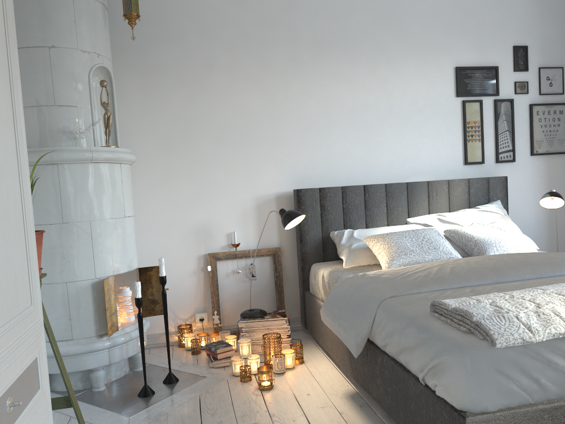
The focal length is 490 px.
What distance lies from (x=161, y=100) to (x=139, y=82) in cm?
19

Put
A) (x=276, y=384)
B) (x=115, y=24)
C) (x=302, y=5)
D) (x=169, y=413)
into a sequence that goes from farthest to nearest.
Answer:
(x=302, y=5) > (x=115, y=24) > (x=276, y=384) > (x=169, y=413)

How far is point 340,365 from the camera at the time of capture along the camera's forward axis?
2.77 m

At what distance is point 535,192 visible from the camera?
13.2 feet

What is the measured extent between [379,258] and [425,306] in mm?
937

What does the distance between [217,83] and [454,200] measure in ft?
6.41

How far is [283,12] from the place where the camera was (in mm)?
3530

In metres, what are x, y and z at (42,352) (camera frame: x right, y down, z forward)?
(-0.55, 0.30, 1.13)

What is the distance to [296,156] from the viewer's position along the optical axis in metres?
3.60

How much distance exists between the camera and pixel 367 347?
7.64 ft

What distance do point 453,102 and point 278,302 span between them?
6.76 ft

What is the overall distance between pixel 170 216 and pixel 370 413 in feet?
6.31

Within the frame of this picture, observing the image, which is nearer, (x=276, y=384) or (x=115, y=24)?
(x=276, y=384)

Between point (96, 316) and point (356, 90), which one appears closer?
point (96, 316)

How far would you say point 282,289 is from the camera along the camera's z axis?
3.57 m

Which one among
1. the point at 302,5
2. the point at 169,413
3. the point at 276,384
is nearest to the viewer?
the point at 169,413

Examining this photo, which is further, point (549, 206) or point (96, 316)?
point (549, 206)

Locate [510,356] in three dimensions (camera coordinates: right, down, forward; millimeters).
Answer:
(720, 430, 1547)

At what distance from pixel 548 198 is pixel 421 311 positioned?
2.06 m

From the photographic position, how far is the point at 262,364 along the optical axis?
2974 mm

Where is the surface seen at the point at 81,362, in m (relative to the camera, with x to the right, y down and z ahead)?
(-1.08, 0.76, 2.63)

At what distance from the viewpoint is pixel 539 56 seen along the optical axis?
3.96 meters

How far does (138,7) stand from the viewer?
303cm
